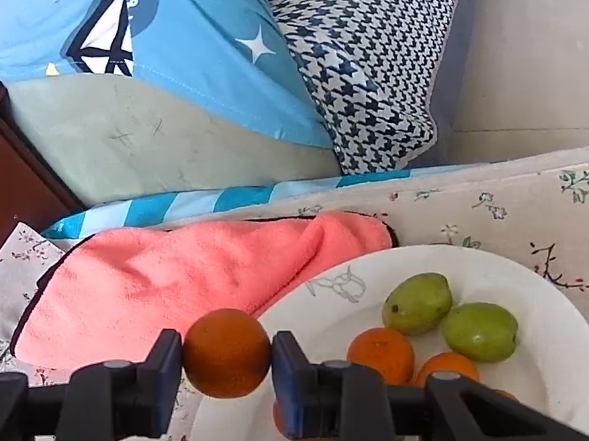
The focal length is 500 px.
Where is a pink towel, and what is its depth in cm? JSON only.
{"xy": [131, 283], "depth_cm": 34.8}
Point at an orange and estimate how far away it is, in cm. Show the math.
Pixel: (224, 350)
Edges: (226, 308), (226, 397)
Size in the image = 397 − 308 = 89 px
Actual size ≈ 2.5 cm
Depth = focal length × actual size ÷ size in the image = 500 × 2.5 ÷ 89 = 14.0 cm
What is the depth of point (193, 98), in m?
0.362
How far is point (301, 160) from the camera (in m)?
0.391
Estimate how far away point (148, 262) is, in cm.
35.9
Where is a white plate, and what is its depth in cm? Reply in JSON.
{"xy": [557, 371], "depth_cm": 17.6}
